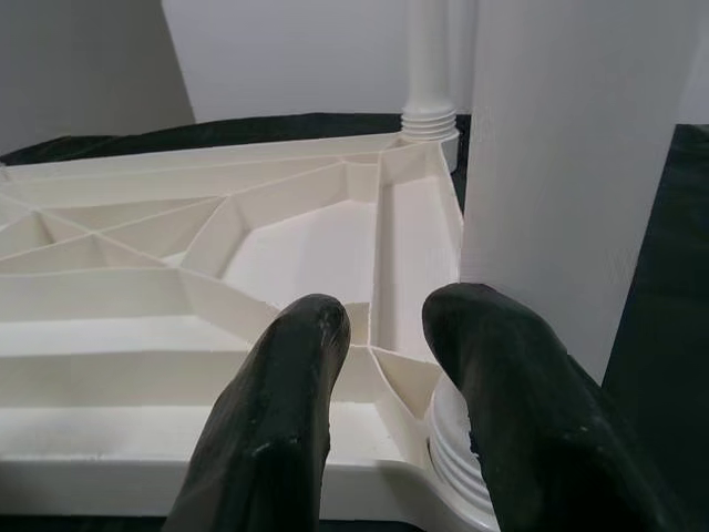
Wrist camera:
What distance separates the point at (638, 174) from the camera?
A: 81 millimetres B: 145 millimetres C: 45 millimetres
A
i need the depth for the point at (555, 65)
A: 21 millimetres B: 147 millimetres C: 40 millimetres D: 77 millimetres
D
Depth estimate for the point at (540, 40), please.
A: 110 millimetres B: 76 millimetres C: 53 millimetres
B
Camera distance of the point at (276, 233)?
A: 323 millimetres B: 487 millimetres C: 733 millimetres D: 1105 millimetres
A
the depth at the point at (233, 253)?
A: 113 millimetres B: 302 millimetres C: 494 millimetres D: 185 millimetres
B
Please report the distance between the lens and the point at (256, 218).
A: 1187 millimetres B: 623 millimetres C: 327 millimetres D: 2261 millimetres
C
How far back from the lens is the point at (245, 196)?
A: 325 millimetres B: 99 millimetres C: 180 millimetres
A
